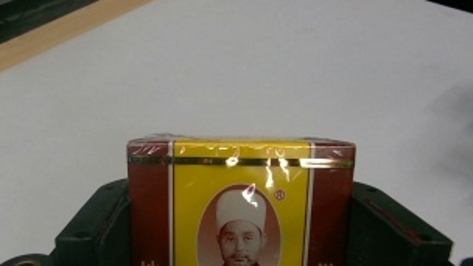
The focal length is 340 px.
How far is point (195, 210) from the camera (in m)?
0.086
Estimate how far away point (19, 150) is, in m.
0.250
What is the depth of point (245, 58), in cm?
29.9
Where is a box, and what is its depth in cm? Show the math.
Location: (240, 199)
Endpoints: (133, 252), (343, 252)
Size in pixels = 343 - 133 = 210 px
True size ~ 5.5 cm
Depth = focal length * true size / size in pixels = 340 * 5.5 / 210 = 8.9 cm
